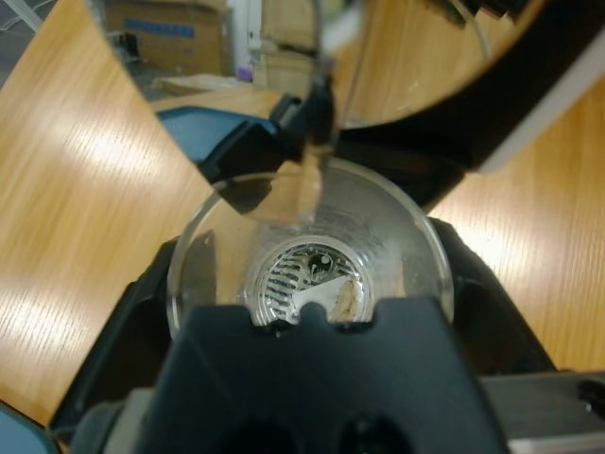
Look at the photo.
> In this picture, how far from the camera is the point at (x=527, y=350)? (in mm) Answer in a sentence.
By my estimate, the point at (x=527, y=350) is 67 millimetres from the camera.
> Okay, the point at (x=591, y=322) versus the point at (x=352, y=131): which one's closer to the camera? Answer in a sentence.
In this photo, of the point at (x=591, y=322) and the point at (x=352, y=131), the one closer to the camera is the point at (x=352, y=131).
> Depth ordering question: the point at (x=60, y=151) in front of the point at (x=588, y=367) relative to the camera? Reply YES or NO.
NO
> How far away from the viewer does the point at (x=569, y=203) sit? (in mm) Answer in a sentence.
The point at (x=569, y=203) has a depth from the camera of 185 millimetres.
